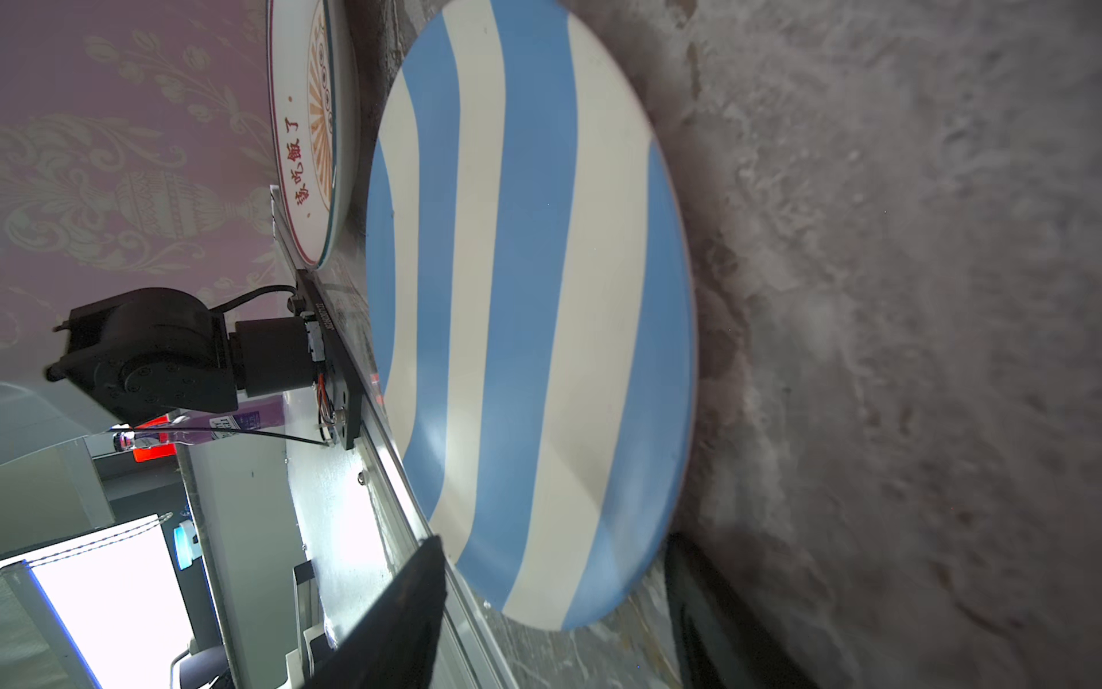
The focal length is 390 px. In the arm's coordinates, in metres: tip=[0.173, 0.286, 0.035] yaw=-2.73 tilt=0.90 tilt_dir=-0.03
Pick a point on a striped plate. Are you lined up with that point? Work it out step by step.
Striped plate: at (524, 357)
Going straight down, the gripper lands at: (592, 530)
Offset right in the image ≈ -0.029 m
Offset up in the image ≈ 0.041 m
Image right, in the arm's axes = (cos(yaw), sin(yaw)) = (cos(-2.73), sin(-2.73)) = (-0.916, -0.400)
Image up, in the arm's axes = (-sin(yaw), cos(yaw)) = (0.400, -0.916)
Move = offset right × image right + offset up × image up = -0.029 × (-0.916, -0.400) + 0.041 × (0.400, -0.916) = (0.043, -0.026) m
New position = tip + move = (0.173, 0.286) + (0.043, -0.026) = (0.216, 0.260) m
Length of the move = √(0.043² + (-0.026)²) = 0.050 m
Lined up (within 0.02 m)? 0.050 ≥ 0.02, so no
